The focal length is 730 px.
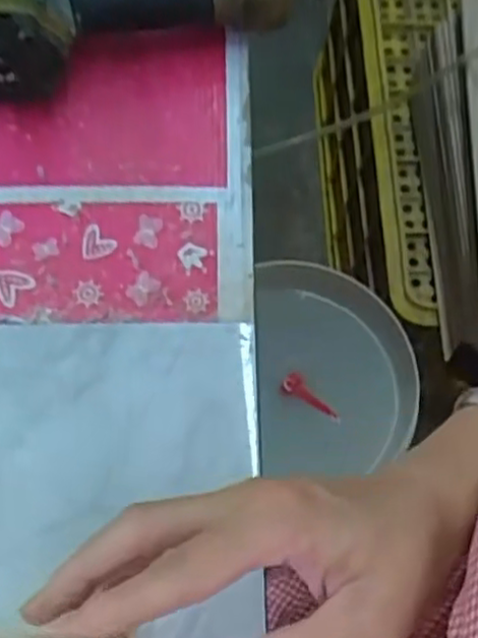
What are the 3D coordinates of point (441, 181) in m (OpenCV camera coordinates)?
(0.209, -0.137, 0.783)

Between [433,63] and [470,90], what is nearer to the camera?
[470,90]

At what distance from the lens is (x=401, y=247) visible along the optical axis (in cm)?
83.5

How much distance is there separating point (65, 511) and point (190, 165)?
208 millimetres

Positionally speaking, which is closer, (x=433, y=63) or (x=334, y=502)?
(x=334, y=502)

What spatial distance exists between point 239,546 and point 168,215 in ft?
0.767

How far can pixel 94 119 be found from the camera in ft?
1.464

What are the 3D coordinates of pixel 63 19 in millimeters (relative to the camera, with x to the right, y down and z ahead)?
(-93, -156, 425)

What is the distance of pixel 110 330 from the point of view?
0.396 m

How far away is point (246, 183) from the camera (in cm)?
44.3

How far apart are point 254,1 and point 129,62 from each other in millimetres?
79

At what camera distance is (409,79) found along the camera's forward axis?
917 mm

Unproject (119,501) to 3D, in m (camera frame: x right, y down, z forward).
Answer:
(-0.063, 0.096, 0.373)

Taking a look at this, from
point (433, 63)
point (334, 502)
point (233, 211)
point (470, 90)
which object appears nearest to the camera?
point (334, 502)

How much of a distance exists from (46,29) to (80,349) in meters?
0.168

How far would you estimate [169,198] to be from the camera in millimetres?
433

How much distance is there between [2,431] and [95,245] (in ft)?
0.385

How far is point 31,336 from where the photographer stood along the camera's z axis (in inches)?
15.54

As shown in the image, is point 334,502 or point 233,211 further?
point 233,211

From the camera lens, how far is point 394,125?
2.904 feet

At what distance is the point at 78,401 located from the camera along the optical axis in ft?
1.247

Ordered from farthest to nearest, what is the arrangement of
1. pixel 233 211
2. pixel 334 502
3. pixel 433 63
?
pixel 433 63, pixel 233 211, pixel 334 502

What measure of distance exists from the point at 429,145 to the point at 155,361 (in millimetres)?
504
